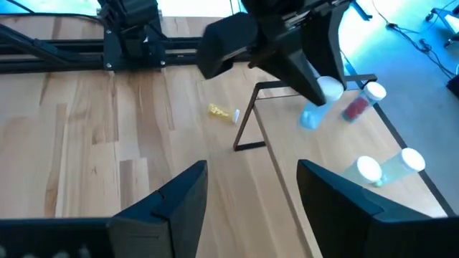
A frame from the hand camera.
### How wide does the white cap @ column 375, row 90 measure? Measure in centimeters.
2.6 centimeters

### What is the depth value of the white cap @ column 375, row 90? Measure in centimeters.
Its depth is about 29.8 centimeters.

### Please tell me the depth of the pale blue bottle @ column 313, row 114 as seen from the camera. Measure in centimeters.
30.0 centimeters from the camera.

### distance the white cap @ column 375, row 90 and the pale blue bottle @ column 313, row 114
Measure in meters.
0.086 meters or so.

